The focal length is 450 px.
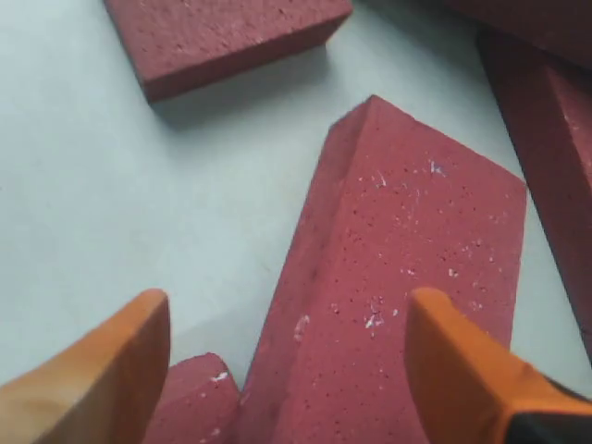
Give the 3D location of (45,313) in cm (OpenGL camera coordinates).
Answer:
(-12.8, -5.7, -23.6)

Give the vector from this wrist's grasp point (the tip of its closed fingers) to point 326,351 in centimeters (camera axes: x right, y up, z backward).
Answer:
(1.4, -3.1, -7.1)

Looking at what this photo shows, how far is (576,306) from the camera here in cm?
31.2

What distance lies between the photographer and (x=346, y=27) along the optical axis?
0.982 feet

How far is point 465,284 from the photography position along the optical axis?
0.228 m

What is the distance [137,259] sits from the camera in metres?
0.250

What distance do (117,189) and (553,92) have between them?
0.858 feet

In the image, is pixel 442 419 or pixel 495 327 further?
pixel 495 327

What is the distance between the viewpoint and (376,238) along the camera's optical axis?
21.3cm

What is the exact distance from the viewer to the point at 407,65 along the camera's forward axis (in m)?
0.310

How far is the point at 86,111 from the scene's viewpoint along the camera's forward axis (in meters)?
0.248

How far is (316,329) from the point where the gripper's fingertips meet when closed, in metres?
0.076

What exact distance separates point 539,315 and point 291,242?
0.182m

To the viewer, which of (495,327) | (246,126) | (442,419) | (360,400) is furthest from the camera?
(246,126)

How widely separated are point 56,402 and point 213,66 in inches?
7.79

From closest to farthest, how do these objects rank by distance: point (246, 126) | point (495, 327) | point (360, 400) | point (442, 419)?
1. point (442, 419)
2. point (360, 400)
3. point (495, 327)
4. point (246, 126)

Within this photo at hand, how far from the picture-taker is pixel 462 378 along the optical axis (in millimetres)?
81

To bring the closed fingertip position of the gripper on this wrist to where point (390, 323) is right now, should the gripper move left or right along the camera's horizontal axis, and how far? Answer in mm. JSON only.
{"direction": "right", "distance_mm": 44}

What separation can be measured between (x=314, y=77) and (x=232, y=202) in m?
0.095

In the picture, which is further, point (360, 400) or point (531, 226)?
point (531, 226)

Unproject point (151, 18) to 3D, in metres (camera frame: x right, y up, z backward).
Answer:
(-0.069, 0.088, -0.221)

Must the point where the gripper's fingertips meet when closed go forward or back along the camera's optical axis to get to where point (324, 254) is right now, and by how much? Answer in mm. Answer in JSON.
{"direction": "forward", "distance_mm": 83}

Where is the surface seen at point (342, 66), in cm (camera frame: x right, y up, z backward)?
(3.1, 8.8, -29.5)

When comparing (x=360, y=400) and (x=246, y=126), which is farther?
(x=246, y=126)

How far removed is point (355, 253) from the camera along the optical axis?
207 mm

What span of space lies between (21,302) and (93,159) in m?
0.081

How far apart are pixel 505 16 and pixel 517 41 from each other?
0.074 feet
